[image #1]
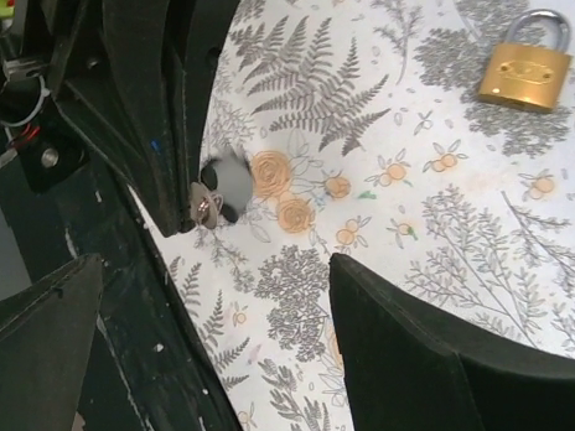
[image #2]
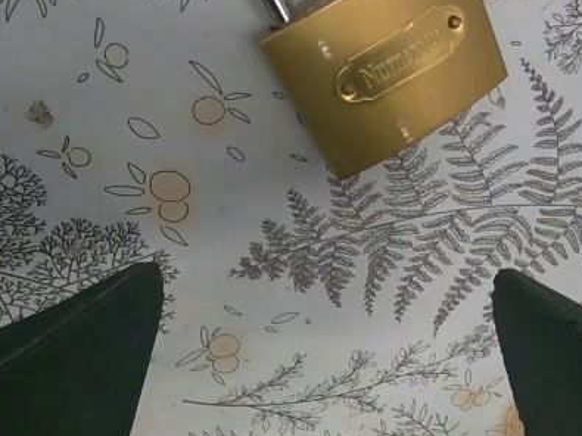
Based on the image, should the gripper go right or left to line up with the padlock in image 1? right
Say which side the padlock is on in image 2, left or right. right
